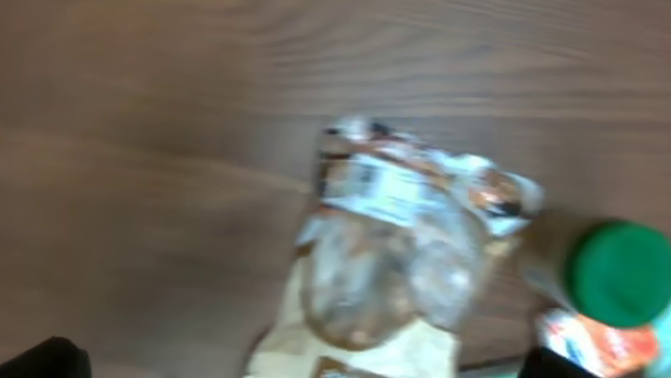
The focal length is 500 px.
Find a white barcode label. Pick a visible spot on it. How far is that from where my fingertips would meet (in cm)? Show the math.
Where the fingertips would meet: at (295, 368), depth: about 9.5 cm
White barcode label: at (378, 192), depth: about 34.1 cm
Forward = object depth - fingertip depth = 34.1 - 9.5 = 24.6 cm
Right of the fingertips: about 5.4 cm
Down from the fingertips: about -3.4 cm
Distance = sqrt(forward^2 + right^2 + down^2) = sqrt(24.6^2 + 5.4^2 + (-3.4)^2) = 25.4 cm
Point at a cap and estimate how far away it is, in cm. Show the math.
Position in the image: (624, 262)
Opposite edges: (605, 322), (638, 225)
Apparent size = sqrt((638 - 605)^2 + (322 - 225)^2) = 102 px
Real size: about 6.2 cm
Distance = focal length * real size / apparent size = 500 * 6.2 / 102 = 30.4 cm
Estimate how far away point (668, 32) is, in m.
0.374
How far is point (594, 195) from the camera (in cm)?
37.9
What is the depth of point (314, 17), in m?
0.359
